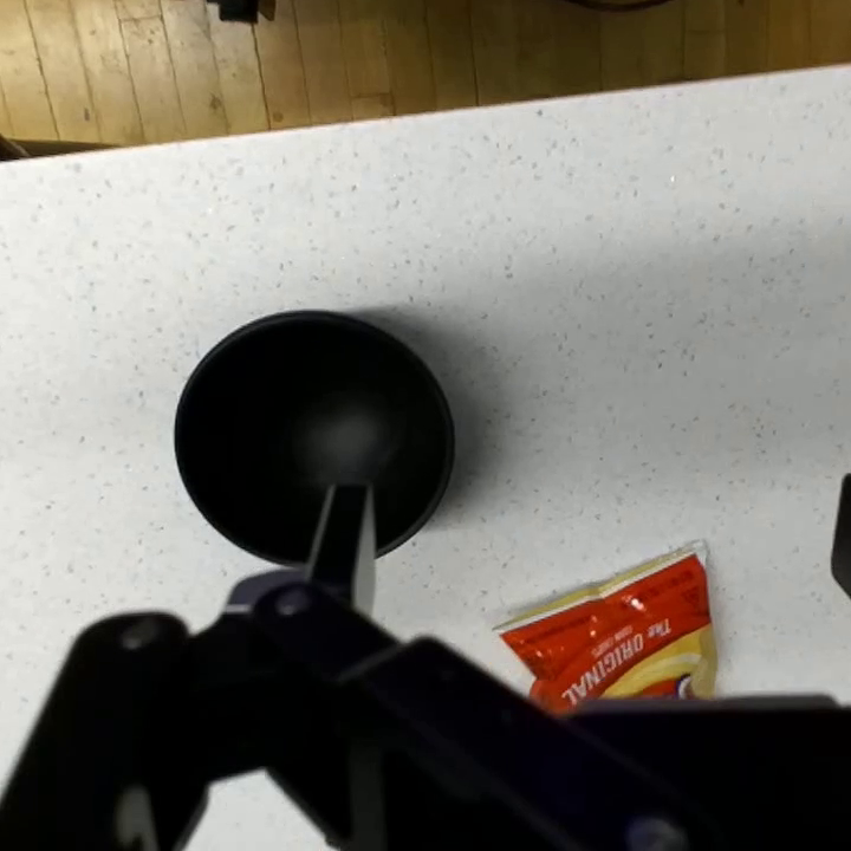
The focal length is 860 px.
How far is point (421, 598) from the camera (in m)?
0.478
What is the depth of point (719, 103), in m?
0.396
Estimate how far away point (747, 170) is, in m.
0.407
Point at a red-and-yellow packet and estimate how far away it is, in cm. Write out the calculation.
Position in the image: (616, 640)
Edge pixels: (532, 686), (709, 616)
Size in the image = sqrt((709 - 532)^2 + (686 - 616)^2) = 190 px
Actual size ≈ 10.2 cm
Distance from the camera = focal length * actual size / size in the image = 860 * 10.2 / 190 = 46.2 cm
